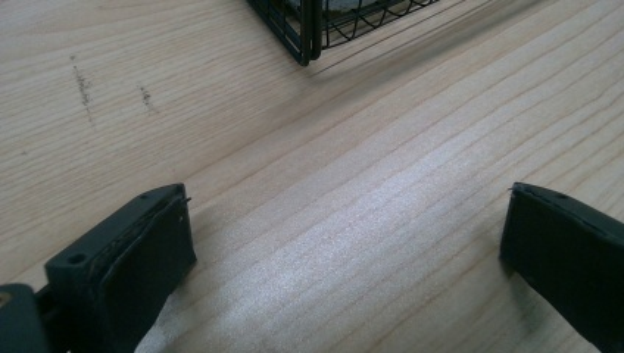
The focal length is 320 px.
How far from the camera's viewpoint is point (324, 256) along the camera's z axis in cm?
10.0

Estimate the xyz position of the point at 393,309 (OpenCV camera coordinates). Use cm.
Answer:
(2.4, 3.9, 9.3)

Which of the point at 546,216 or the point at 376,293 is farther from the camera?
the point at 376,293

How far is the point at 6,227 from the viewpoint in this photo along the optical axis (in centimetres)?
10.5

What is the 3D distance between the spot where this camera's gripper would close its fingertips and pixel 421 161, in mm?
32

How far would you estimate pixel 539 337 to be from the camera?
3.50 inches

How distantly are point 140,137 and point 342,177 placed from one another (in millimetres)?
78

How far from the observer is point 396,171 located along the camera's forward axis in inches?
4.44

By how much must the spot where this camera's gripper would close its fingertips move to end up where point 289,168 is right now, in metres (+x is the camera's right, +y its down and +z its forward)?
(-0.018, -0.010, 0.000)

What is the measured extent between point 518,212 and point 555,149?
0.177 feet

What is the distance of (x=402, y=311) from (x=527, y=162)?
2.78 inches

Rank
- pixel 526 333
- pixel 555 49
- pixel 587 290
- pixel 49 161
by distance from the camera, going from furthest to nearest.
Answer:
pixel 555 49, pixel 49 161, pixel 526 333, pixel 587 290

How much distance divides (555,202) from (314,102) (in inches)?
3.36

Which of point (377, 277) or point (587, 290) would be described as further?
point (377, 277)

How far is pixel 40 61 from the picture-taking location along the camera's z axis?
0.139 m

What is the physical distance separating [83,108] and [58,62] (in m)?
0.032

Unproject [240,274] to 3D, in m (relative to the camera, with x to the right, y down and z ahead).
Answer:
(-0.022, 0.030, 0.098)

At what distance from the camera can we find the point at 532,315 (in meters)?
0.091

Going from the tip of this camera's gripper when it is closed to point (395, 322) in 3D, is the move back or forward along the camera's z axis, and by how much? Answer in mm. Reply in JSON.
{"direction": "back", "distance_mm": 22}

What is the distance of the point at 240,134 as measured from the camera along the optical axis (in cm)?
12.1

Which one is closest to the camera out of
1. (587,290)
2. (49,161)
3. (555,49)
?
(587,290)

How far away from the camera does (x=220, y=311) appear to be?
0.093 m

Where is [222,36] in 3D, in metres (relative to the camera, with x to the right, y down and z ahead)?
(-0.041, -0.064, 0.145)

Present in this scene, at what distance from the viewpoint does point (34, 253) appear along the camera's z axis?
0.101 metres

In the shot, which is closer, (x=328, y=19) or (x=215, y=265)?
(x=215, y=265)

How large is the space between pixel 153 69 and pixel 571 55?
180 mm

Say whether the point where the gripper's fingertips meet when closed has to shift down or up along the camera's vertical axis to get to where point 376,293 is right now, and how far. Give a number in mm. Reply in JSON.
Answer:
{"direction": "down", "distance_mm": 27}
